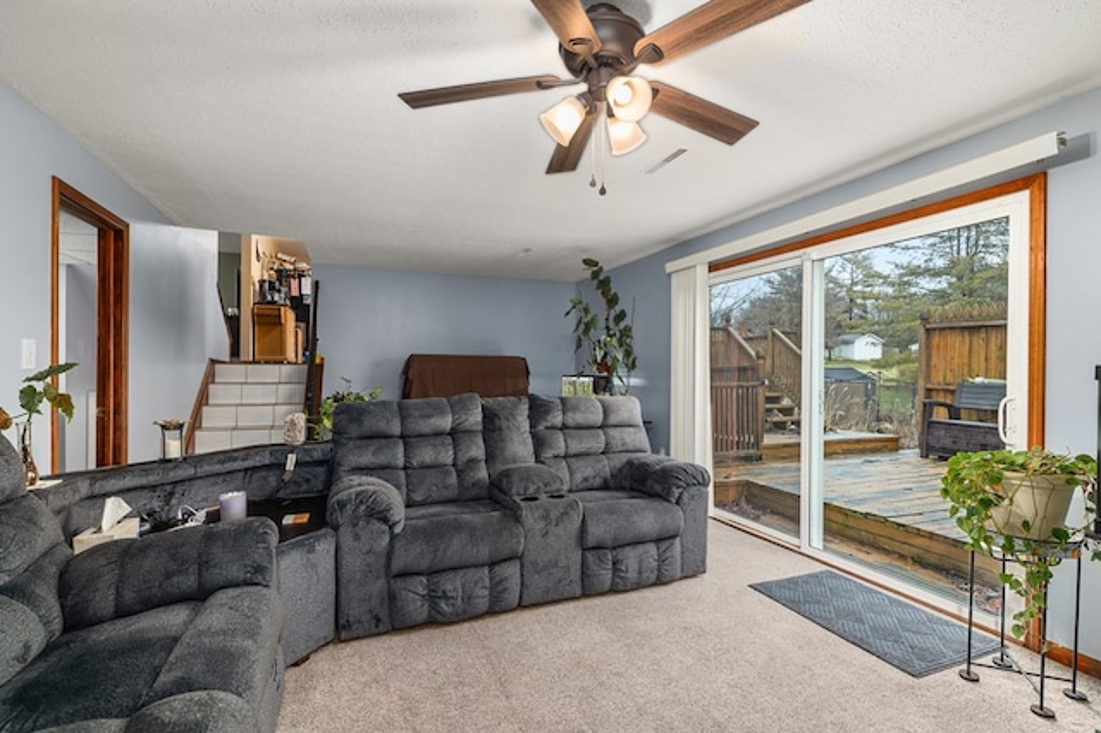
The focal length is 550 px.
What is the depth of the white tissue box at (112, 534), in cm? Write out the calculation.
Opposite edges: (72, 544), (140, 525)
Actual size ≈ 24.9 cm
Size in pixels = sqrt((140 - 72)^2 + (544 - 525)^2) = 71 px
Depth = focal length * actual size / size in pixels = 550 * 24.9 / 71 = 192.9 cm
